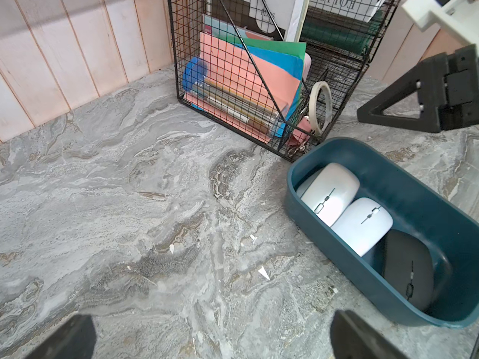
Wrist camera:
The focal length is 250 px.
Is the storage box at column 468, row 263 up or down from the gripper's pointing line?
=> Down
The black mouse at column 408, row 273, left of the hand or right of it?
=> Right
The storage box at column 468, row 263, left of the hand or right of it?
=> Right
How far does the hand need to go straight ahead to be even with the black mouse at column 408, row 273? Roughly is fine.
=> 17 cm
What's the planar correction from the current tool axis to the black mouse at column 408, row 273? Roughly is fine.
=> Right 25 cm and down 16 cm
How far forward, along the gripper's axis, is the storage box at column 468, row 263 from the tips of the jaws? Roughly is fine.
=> 18 cm
